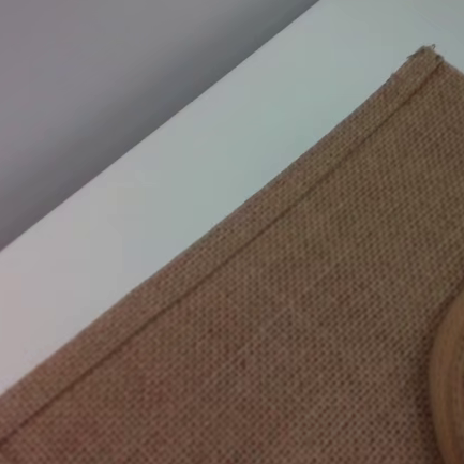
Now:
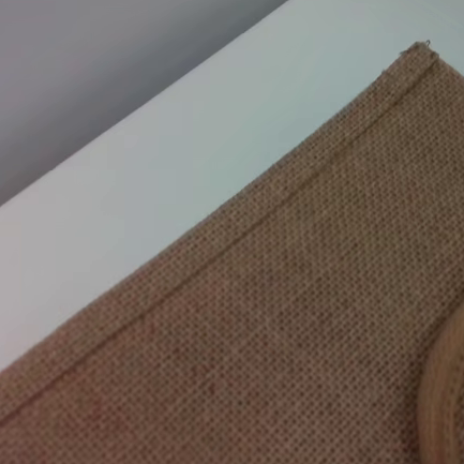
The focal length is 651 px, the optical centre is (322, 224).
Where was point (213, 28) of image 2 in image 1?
[234, 42]
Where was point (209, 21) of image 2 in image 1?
[230, 36]
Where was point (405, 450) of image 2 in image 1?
[420, 414]
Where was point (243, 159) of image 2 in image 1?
[265, 160]
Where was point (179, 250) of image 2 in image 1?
[210, 241]
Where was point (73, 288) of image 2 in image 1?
[114, 281]
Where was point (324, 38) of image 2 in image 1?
[337, 47]
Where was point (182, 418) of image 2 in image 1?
[217, 389]
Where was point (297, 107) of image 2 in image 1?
[314, 112]
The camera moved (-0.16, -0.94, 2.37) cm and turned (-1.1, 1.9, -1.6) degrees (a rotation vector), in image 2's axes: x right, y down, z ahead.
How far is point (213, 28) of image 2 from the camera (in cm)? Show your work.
Same point in image 1: (234, 42)
Lens distortion: small
With the camera's turn undone = (234, 42) rotated by (1.1, -1.9, 1.6) degrees = (217, 25)
Parallax in x = 217 - 213 = 4 px, too small to triangulate
Depth ≈ 38.9 cm
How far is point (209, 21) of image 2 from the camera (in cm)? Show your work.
Same point in image 1: (230, 36)
Lens distortion: small
With the camera's turn undone = (230, 36) rotated by (1.1, -1.9, 1.6) degrees = (213, 19)
Parallax in x = 213 - 209 = 4 px, too small to triangulate
Depth ≈ 38.3 cm
